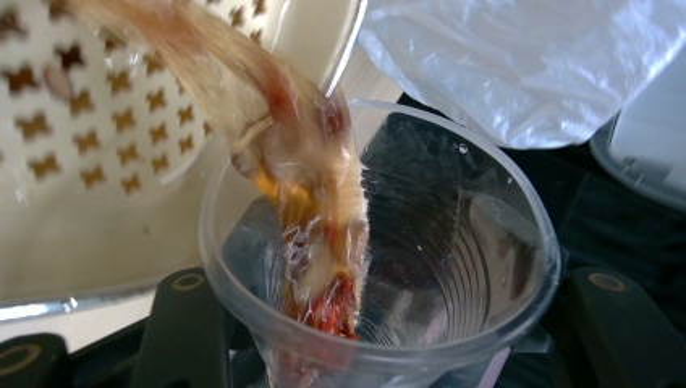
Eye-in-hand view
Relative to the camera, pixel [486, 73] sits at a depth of 0.223 m.
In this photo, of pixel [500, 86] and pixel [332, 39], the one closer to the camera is pixel [332, 39].
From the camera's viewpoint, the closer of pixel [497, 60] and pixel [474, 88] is pixel [497, 60].
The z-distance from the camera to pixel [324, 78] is 0.138 m.
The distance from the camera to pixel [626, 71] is 0.173 m.
